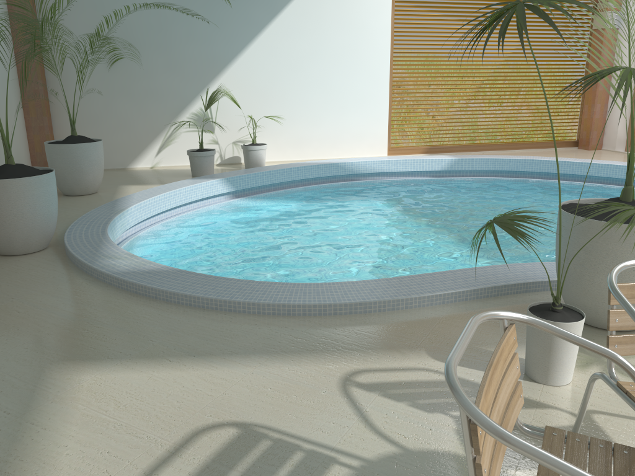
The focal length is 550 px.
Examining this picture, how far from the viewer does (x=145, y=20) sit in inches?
322

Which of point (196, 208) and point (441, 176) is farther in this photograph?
point (441, 176)

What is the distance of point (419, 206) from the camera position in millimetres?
7217

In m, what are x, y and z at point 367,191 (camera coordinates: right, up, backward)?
(0.74, 0.70, -8.19)

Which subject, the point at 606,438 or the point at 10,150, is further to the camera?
the point at 10,150

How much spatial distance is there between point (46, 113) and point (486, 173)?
6905 millimetres

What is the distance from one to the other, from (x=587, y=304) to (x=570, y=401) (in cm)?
81

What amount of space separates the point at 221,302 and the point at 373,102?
6.87 m

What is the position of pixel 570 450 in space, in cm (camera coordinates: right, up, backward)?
(70, -59, -153)

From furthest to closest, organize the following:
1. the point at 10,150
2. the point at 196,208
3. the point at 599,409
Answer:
the point at 196,208, the point at 10,150, the point at 599,409

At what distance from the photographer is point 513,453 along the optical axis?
2.07 metres

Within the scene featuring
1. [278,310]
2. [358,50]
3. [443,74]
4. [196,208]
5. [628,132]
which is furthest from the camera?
[443,74]

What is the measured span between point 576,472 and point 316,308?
2.29 metres

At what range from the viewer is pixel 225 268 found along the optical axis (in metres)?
4.89

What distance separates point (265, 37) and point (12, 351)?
6.98 meters

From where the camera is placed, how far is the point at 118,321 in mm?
3229

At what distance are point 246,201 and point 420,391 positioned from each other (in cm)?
543

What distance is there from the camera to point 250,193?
797cm

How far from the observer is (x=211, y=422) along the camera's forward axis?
7.46ft

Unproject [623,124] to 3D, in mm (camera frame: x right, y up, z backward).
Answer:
(5660, 2104, -10171)

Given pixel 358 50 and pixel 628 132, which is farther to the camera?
pixel 628 132

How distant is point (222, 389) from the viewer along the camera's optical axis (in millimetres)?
2514

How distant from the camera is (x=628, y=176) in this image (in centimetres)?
297
